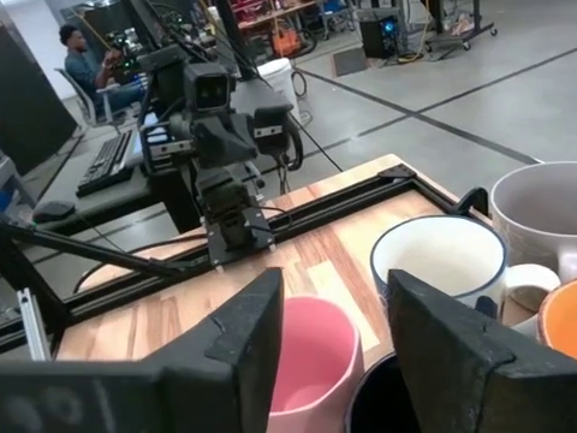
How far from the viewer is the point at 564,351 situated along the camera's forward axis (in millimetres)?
205

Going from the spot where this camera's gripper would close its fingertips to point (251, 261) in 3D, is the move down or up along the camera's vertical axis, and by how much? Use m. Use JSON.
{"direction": "down", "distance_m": 0.068}

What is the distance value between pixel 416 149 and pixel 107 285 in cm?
287.0

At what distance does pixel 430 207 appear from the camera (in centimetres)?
74.3

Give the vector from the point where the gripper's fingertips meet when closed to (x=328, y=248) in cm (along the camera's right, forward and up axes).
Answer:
(6.1, 62.0, -4.0)

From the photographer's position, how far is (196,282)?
2.482 ft

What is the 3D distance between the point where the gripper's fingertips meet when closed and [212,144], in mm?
417

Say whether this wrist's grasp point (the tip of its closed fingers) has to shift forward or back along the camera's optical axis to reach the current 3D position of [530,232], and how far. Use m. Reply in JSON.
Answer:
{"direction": "forward", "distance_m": 0.164}

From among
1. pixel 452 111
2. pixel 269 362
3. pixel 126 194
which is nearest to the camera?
pixel 269 362

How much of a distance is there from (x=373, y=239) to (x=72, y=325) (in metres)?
0.596

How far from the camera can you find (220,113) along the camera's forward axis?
0.517 metres

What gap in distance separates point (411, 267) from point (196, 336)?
0.765 ft

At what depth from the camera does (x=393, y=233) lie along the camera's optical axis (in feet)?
0.934

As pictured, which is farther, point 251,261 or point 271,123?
point 271,123

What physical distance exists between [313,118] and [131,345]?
4.276 meters

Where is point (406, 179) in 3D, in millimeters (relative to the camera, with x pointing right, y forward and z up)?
(255, 832, 79)

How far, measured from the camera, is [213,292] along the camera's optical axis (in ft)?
2.339

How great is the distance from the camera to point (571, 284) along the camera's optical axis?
211mm

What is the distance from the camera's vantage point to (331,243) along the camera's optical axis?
0.737 meters

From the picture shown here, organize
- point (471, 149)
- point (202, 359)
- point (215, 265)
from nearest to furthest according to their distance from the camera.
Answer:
point (202, 359) → point (215, 265) → point (471, 149)

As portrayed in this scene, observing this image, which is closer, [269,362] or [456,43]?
[269,362]

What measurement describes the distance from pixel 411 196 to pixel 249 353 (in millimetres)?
776

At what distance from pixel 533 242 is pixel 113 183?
114.7 centimetres

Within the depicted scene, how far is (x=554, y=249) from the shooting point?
0.864 ft

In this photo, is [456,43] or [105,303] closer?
[105,303]

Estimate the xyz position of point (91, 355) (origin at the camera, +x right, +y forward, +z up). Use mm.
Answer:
(-334, 670, -236)

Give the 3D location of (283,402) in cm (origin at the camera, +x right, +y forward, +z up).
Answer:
(-0.4, 32.2, -15.4)
